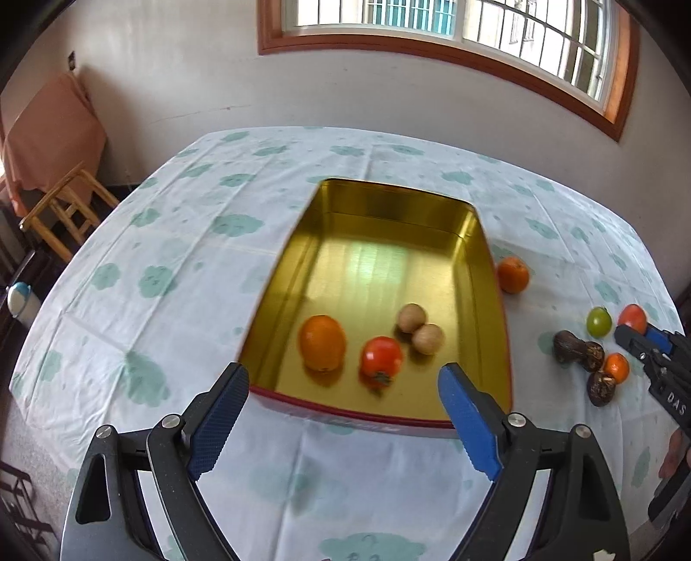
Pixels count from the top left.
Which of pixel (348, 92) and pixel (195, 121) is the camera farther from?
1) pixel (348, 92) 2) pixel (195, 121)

2

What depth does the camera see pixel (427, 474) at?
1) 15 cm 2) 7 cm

1

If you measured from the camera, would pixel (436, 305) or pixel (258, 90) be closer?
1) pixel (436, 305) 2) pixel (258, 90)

1

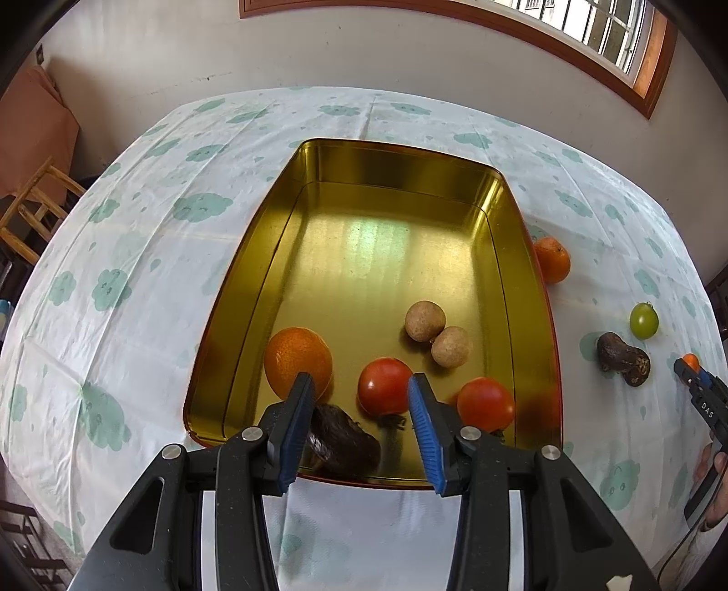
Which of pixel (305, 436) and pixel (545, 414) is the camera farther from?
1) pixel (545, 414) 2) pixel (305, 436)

1

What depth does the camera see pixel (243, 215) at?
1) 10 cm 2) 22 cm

2

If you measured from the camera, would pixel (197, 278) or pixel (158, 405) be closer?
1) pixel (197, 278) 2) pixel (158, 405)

2

